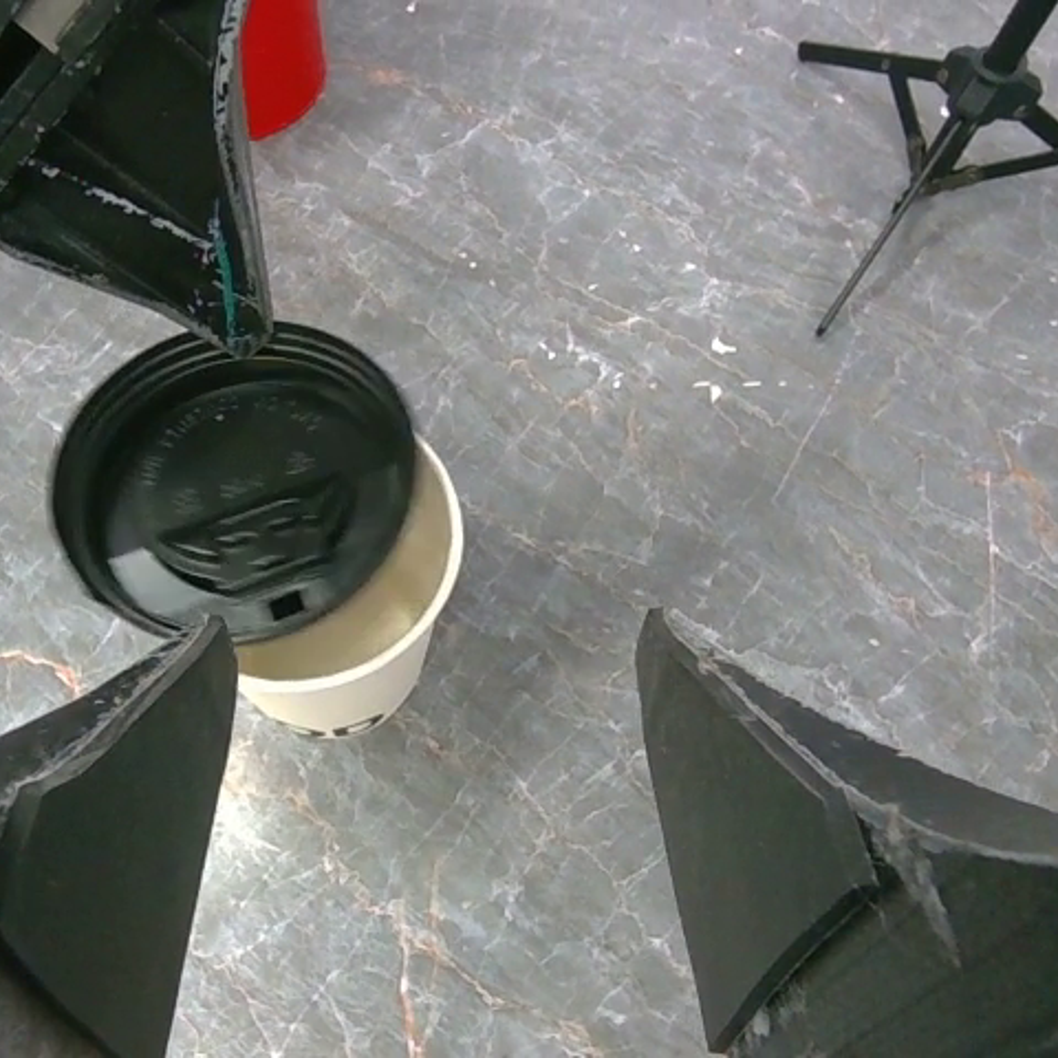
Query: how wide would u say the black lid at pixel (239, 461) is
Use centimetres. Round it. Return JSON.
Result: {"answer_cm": 9}
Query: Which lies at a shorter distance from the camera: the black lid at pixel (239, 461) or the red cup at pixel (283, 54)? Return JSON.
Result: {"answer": "black lid"}
